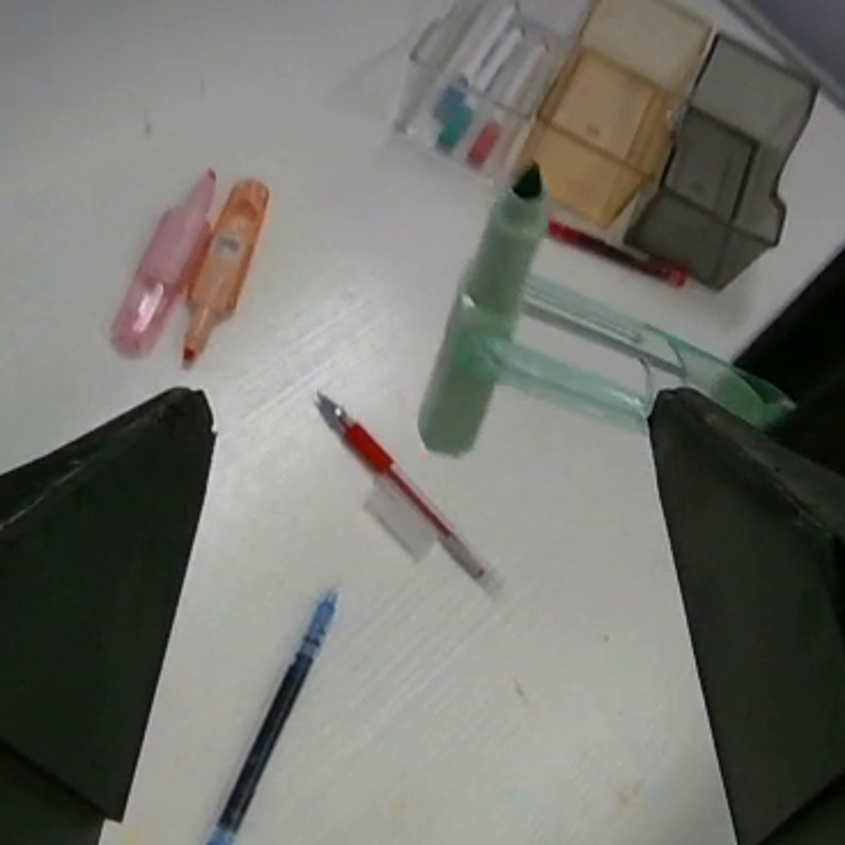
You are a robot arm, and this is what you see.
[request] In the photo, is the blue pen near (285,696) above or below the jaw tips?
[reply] below
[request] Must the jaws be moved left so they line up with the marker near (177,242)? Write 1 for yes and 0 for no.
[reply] 1
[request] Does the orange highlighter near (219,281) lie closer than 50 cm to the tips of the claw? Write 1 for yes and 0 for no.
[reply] 1
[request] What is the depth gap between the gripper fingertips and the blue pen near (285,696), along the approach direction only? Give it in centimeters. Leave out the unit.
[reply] 3.4
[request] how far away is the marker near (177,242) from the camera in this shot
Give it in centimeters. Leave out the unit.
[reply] 48.0
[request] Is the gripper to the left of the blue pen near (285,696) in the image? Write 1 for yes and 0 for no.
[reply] 0
